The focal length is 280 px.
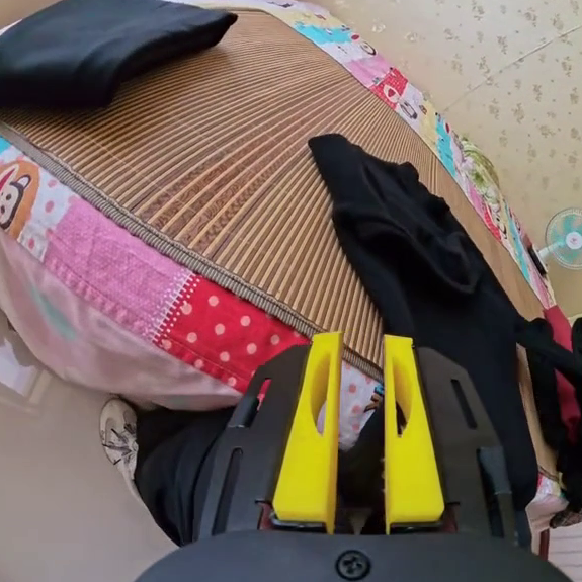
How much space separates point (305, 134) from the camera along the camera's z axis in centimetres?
37.7

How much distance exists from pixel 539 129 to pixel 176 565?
68.75 inches

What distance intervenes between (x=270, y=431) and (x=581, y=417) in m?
0.73

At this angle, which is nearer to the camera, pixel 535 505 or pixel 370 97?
pixel 535 505

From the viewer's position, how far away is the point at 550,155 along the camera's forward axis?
0.98 metres

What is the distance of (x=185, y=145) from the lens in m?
0.25

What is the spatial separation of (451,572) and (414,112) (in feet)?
3.82

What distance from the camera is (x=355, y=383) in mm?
229

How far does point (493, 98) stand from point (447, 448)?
1.62m

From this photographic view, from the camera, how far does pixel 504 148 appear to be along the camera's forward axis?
1.11 m

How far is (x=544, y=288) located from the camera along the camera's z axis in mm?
1031

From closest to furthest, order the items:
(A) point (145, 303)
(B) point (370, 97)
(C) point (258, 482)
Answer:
(C) point (258, 482)
(A) point (145, 303)
(B) point (370, 97)

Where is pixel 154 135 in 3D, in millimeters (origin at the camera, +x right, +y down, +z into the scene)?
(-132, -145, 237)

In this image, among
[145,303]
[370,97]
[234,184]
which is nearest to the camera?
[145,303]

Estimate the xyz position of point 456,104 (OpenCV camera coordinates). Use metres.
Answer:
(0.727, -0.963, 1.096)

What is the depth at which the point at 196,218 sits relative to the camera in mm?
222

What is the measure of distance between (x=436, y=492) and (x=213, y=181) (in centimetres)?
26.6

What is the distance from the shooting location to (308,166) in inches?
13.40

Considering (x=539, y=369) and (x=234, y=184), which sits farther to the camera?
(x=539, y=369)

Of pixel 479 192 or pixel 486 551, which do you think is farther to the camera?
pixel 479 192

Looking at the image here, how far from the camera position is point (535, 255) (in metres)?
1.14

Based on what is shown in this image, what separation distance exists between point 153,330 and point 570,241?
1.73 meters

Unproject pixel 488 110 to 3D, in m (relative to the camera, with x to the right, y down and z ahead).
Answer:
(0.873, -0.945, 1.036)
